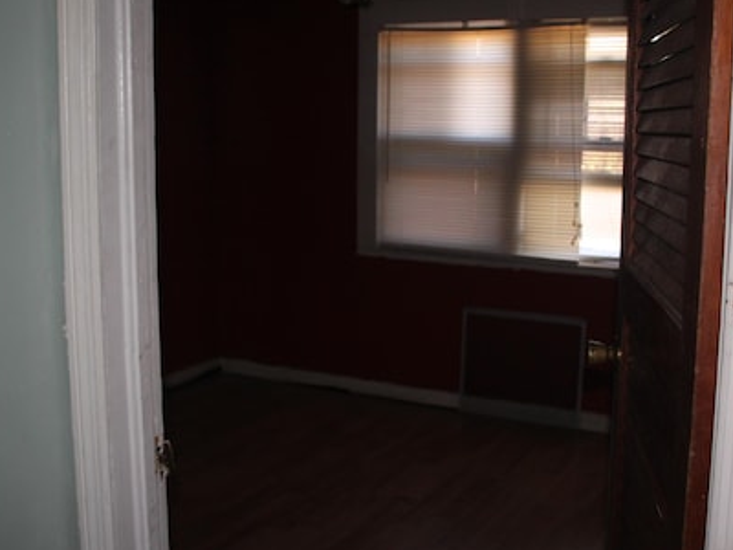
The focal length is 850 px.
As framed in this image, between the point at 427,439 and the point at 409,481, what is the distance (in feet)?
1.78

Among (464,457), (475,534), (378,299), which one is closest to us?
(475,534)

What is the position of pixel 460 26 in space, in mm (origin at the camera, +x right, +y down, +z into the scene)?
(514, -1352, 4618)

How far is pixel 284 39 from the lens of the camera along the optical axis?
5179 millimetres

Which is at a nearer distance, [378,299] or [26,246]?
[26,246]

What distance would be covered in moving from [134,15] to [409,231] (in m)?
3.81

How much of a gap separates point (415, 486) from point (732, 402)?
3.04m

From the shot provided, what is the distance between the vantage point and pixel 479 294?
4796 millimetres

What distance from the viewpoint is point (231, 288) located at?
5585 mm

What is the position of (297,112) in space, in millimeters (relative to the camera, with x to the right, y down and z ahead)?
(-418, -990, 5210)

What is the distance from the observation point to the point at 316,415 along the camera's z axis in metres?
4.86

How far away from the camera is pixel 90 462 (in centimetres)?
131

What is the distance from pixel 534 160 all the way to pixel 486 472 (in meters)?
1.65

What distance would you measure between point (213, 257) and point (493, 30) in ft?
7.51

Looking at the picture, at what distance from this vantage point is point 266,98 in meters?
5.30

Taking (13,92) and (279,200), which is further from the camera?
(279,200)

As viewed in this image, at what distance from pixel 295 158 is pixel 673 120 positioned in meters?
4.12

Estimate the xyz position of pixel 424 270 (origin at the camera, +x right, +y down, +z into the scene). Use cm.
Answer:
(34, -3, 494)

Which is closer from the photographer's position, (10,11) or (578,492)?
(10,11)

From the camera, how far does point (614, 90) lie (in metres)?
4.28

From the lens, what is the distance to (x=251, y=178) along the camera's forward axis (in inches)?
214

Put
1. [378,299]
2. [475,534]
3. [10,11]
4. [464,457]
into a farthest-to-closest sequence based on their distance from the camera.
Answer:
[378,299] → [464,457] → [475,534] → [10,11]

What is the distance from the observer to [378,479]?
4.00 metres
